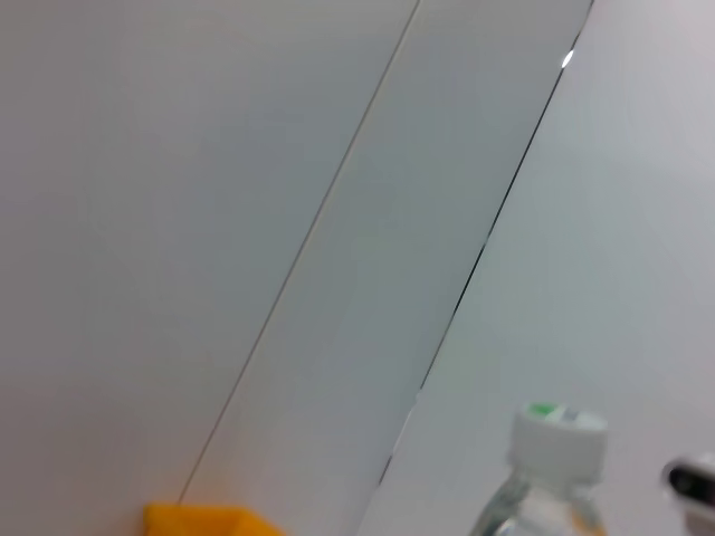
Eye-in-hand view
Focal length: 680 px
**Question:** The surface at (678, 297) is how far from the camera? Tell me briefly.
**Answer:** The surface at (678, 297) sits 32.7 inches from the camera.

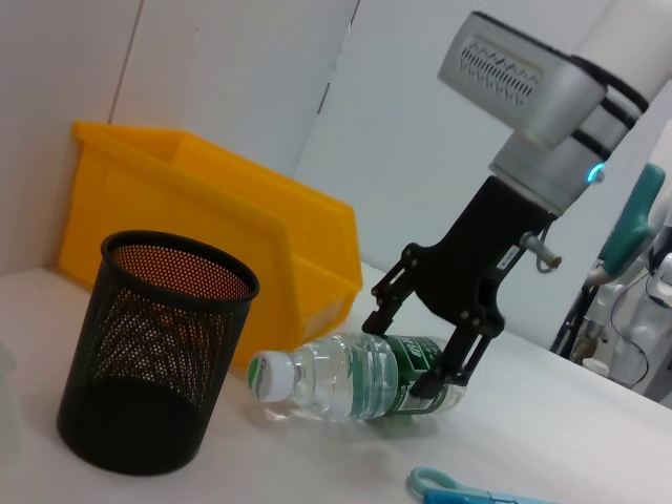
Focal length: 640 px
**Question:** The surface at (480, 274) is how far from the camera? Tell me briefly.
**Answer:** The surface at (480, 274) sits 15.8 inches from the camera.

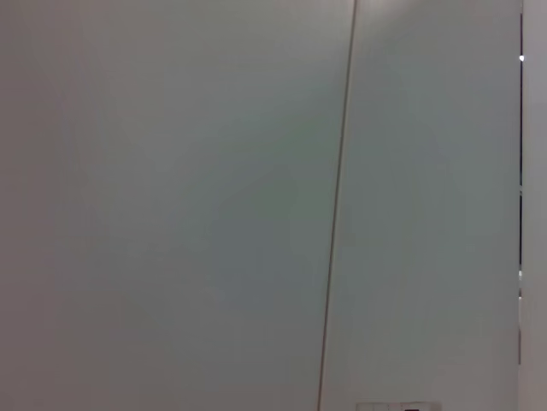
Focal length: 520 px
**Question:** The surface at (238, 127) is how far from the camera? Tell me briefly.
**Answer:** The surface at (238, 127) sits 18.2 inches from the camera.

